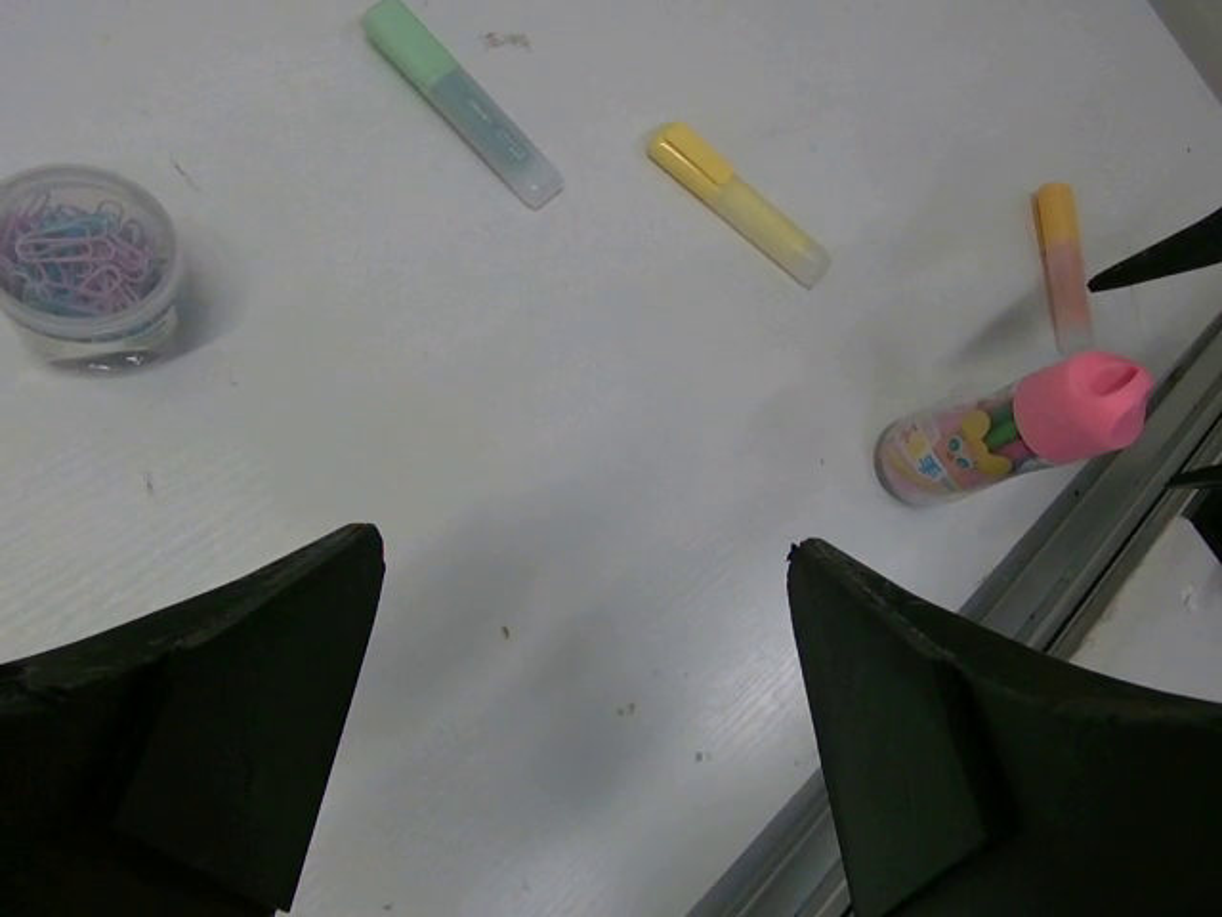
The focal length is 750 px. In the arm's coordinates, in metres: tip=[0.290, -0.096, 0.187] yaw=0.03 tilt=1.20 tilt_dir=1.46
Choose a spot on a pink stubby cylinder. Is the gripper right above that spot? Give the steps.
Pink stubby cylinder: pixel (1072, 411)
Spot straight below the gripper: (455, 621)
Gap right in the image ~ 0.221 m
Gap up in the image ~ 0.079 m
Image right, in the arm's axes = (cos(yaw), sin(yaw)) = (cos(0.03), sin(0.03)) = (1.000, 0.030)
Image up, in the arm's axes = (-sin(yaw), cos(yaw)) = (-0.030, 1.000)
Move = gap right * image right + gap up * image up = 0.221 * (1.000, 0.030) + 0.079 * (-0.030, 1.000) = (0.219, 0.086) m
New position = tip + move = (0.290, -0.096) + (0.219, 0.086) = (0.509, -0.010) m
Length of the move = sqrt(0.219**2 + 0.086**2) = 0.235 m
Lined up (within 0.02 m)? 0.235 >= 0.02, so no
